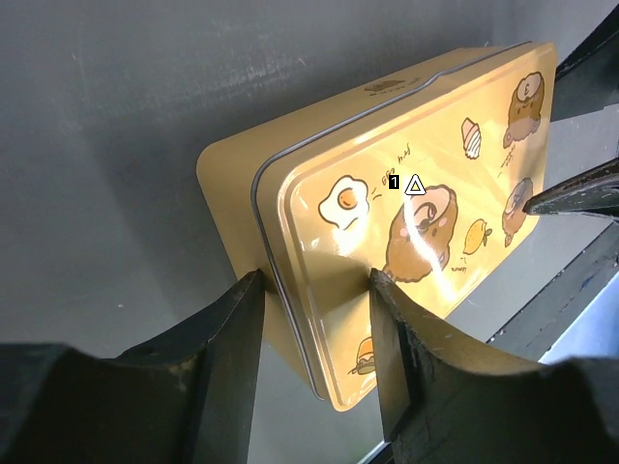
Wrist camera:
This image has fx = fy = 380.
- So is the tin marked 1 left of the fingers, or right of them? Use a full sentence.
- To bring the tool in line with the tin marked 1, nudge it right.
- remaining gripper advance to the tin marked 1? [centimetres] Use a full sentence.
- The gripper's remaining advance to be level with the tin marked 1 is 2.9 centimetres.
